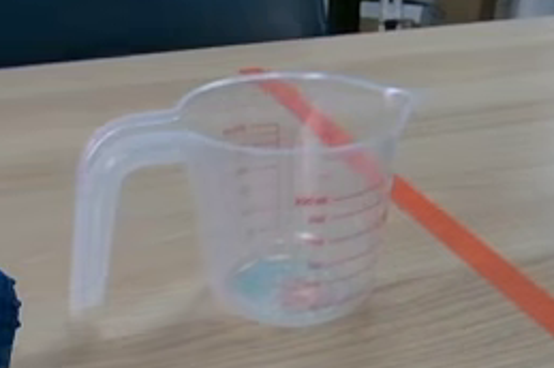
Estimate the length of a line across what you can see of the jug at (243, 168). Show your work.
Real span ~ 10.4 cm
Opposite edges: (236, 311), (249, 76)
Span in the image = sqrt((249 - 236)**2 + (311 - 76)**2) = 235 px
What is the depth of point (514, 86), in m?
0.640
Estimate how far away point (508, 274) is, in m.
0.400
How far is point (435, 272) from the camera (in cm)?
40.0
